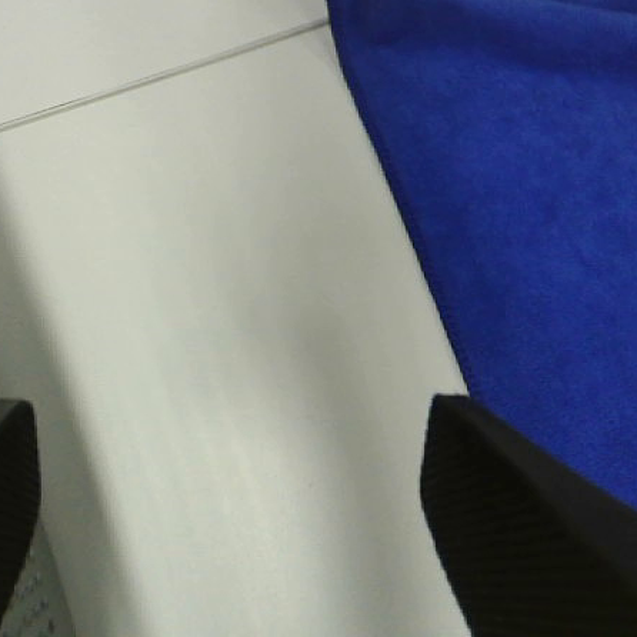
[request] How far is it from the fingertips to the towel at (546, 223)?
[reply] I'd put it at 10.7in.
